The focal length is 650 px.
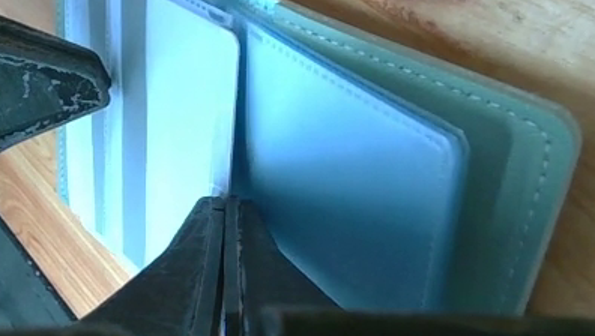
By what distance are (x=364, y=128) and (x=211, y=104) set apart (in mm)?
44

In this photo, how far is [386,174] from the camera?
4.43 inches

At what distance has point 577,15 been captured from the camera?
93 millimetres

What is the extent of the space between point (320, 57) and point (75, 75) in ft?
0.245

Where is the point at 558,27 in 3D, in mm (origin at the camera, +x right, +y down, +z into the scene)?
(37, -20, 95)

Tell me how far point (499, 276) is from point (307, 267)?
0.133 ft

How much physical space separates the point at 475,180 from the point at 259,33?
50 millimetres

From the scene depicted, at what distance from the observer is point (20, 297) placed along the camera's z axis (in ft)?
1.101

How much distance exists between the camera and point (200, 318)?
7.9cm

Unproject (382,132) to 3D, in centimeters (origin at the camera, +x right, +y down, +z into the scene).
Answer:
(1.4, -0.6, 11.1)

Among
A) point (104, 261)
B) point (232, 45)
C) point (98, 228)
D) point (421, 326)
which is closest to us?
point (421, 326)

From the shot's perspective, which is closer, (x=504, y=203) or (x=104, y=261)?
(x=504, y=203)

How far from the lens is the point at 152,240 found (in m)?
0.183

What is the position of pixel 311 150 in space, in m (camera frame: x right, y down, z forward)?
(0.002, -0.003, 0.124)

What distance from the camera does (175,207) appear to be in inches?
6.64

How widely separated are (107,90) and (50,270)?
0.155 metres

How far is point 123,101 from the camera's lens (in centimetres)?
17.4

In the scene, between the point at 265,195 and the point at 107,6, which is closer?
the point at 265,195

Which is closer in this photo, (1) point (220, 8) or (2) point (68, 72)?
(1) point (220, 8)

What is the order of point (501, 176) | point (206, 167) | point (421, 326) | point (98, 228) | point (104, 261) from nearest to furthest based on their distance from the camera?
point (421, 326), point (501, 176), point (206, 167), point (98, 228), point (104, 261)

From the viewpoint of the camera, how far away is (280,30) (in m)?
0.128

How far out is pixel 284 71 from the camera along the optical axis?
0.407ft

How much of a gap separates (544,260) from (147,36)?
0.333 ft
